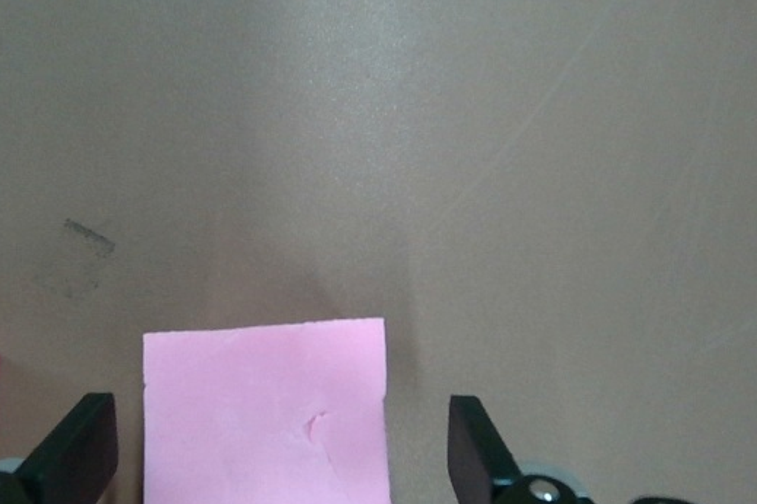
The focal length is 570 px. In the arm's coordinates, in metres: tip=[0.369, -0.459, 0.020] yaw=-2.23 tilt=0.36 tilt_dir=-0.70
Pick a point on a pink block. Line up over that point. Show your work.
Pink block: pixel (266, 455)
Where the gripper would land: (282, 427)
Error right in the picture ≈ -0.004 m
Error up in the picture ≈ -0.005 m
Picture right, in the arm's axes = (cos(yaw), sin(yaw)) = (cos(-2.23), sin(-2.23)) = (-0.612, -0.790)
Picture up, in the arm's axes = (-sin(yaw), cos(yaw)) = (0.790, -0.612)
Move = error right × picture right + error up × picture up = -0.004 × (-0.612, -0.790) + (-0.005) × (0.790, -0.612) = (-0.002, 0.006) m
New position = tip + move = (0.369, -0.459) + (-0.002, 0.006) = (0.367, -0.453) m
Length of the move = √((-0.002)² + 0.006²) = 0.006 m
Already lined up (within 0.02 m)? 0.006 < 0.02, so yes
